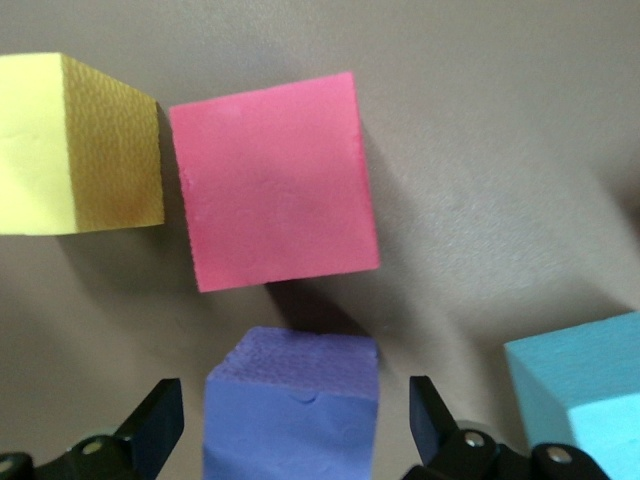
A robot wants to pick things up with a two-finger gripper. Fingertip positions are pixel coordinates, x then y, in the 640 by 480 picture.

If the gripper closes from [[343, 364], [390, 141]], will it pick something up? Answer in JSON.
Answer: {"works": false, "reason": "slips"}

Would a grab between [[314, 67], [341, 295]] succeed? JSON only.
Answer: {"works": true}

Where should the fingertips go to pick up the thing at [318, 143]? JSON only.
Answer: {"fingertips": [[241, 86], [354, 289]]}

